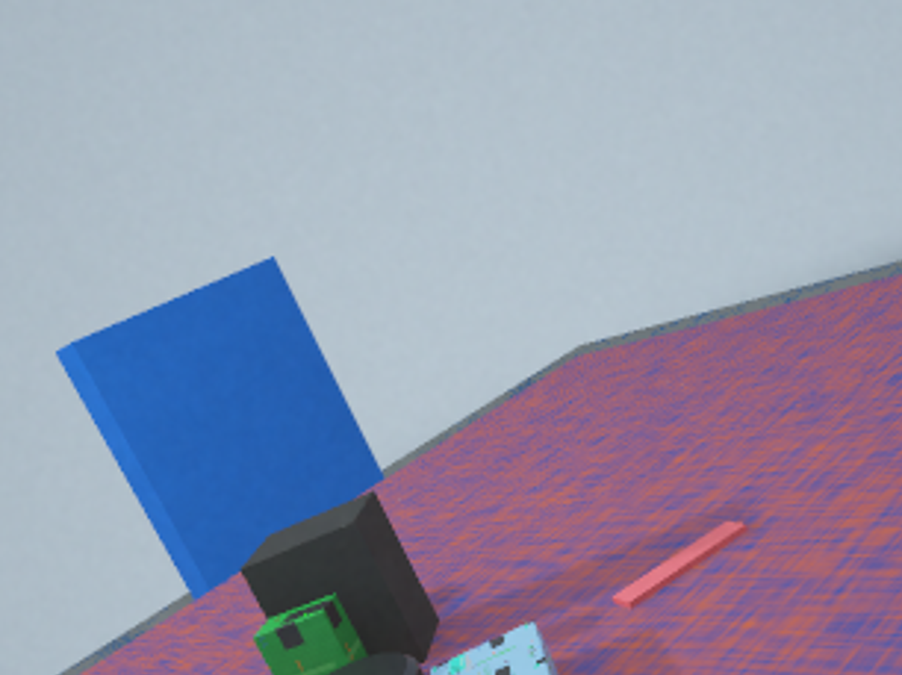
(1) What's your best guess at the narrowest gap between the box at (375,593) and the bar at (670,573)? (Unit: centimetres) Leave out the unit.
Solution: 12.3
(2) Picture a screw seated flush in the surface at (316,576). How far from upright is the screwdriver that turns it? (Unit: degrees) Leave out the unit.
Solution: 90
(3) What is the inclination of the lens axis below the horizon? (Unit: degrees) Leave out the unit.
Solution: 6
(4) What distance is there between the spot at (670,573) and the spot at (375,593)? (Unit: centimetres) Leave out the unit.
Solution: 17.4
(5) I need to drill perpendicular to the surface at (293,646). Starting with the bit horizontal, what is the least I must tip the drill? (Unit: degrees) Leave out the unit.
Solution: 0
